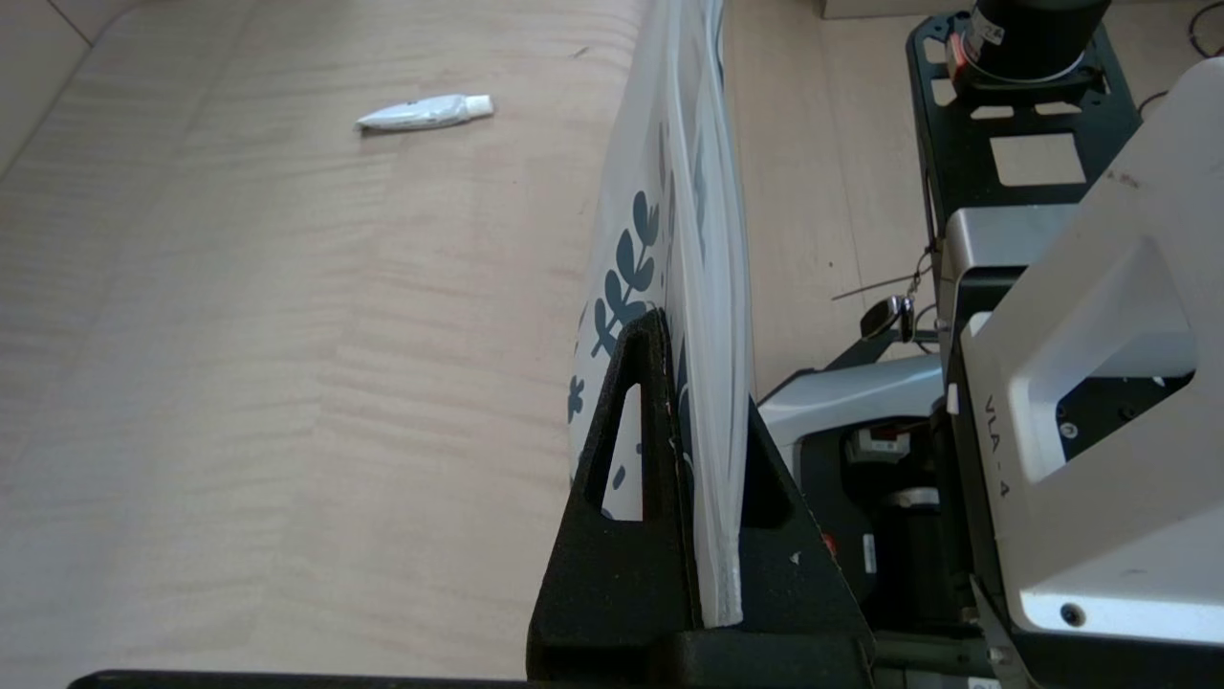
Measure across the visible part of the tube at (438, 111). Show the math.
Real size ~ 7.6 cm
Edge pixels: (356, 125), (492, 103)
Size in pixels = sqrt((492 - 356)**2 + (125 - 103)**2) = 138 px
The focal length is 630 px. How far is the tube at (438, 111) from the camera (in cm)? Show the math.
Distance from the camera = focal length * real size / size in pixels = 630 * 7.6 / 138 = 34.7 cm
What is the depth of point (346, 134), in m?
0.334
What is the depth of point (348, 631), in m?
0.217
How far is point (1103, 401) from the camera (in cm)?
37.5
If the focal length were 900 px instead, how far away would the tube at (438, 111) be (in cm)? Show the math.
Distance from the camera = focal length * real size / size in pixels = 900 * 7.6 / 138 = 49.6 cm
